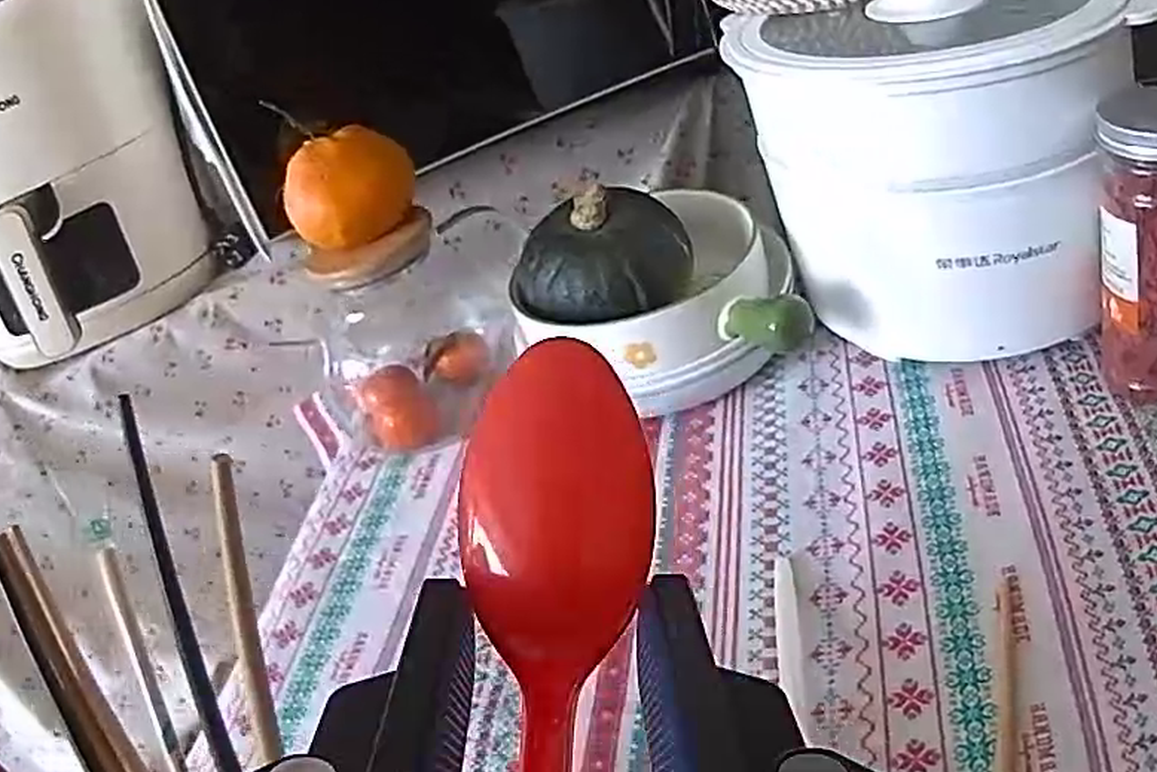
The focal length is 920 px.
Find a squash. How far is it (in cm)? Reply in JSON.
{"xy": [608, 256], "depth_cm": 48.9}
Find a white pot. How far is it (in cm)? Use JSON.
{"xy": [922, 121], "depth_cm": 37.3}
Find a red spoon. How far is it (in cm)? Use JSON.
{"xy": [558, 478], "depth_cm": 12.4}
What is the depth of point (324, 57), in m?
0.584
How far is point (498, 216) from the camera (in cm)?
60.9
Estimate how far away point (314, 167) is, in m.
0.507
